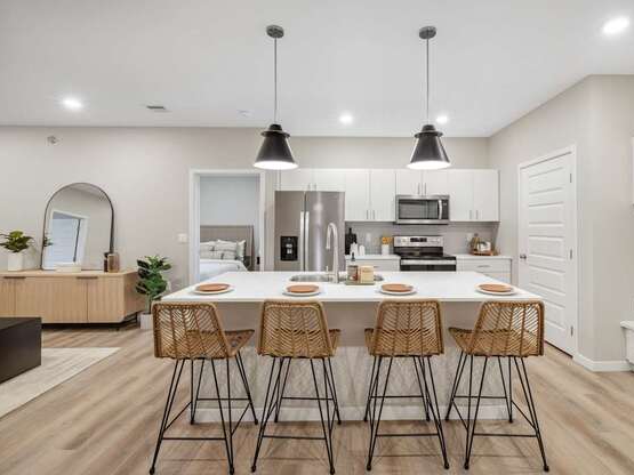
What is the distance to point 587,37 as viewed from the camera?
2.49 meters

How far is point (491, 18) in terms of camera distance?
2323mm

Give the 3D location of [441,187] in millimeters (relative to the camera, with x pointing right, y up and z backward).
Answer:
(1742, 693, -4858)

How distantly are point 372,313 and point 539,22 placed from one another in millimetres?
2275

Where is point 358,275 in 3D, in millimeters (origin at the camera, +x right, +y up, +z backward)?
(291, -266, -2461)

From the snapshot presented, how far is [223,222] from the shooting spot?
7.68m

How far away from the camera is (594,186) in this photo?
3.02 metres

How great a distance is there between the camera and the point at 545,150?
3.71m

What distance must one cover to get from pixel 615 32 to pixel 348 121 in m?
2.65

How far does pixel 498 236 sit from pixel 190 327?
4452 mm

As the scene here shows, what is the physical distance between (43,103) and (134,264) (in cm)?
213

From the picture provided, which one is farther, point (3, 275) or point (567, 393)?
point (3, 275)

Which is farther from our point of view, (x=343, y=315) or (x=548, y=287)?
(x=548, y=287)

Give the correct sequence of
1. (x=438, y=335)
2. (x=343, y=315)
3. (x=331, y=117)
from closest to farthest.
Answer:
(x=438, y=335), (x=343, y=315), (x=331, y=117)

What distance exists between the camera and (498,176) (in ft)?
15.8

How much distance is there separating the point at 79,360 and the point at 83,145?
118 inches

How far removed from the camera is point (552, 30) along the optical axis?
2.43m

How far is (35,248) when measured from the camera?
4.99 meters

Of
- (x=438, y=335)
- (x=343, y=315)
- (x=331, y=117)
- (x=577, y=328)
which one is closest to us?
(x=438, y=335)

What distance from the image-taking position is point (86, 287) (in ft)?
14.7

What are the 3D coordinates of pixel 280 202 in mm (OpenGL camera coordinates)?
(-455, 443, -4537)

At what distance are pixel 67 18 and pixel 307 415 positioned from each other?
312 cm

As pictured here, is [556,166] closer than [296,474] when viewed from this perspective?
No
